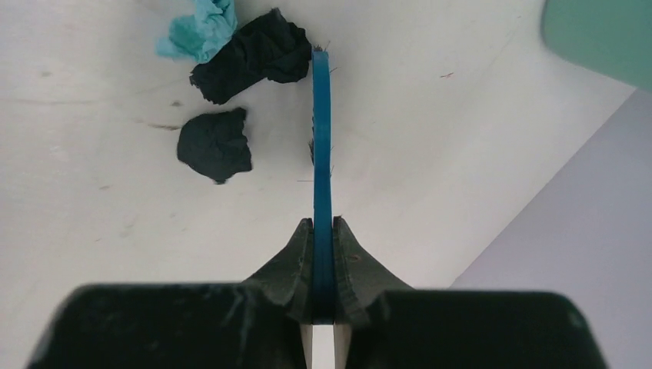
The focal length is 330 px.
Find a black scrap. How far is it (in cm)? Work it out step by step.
Location: (267, 50)
Opposite edges: (201, 91), (304, 34)
Size in the image = sqrt((304 - 201)^2 + (91 - 34)^2) = 118 px
Physical size: about 7.0 cm
Depth = focal length * physical size / size in the image = 330 * 7.0 / 118 = 19.6 cm
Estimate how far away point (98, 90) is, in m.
0.178
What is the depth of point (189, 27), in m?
0.172
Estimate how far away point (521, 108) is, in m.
0.336
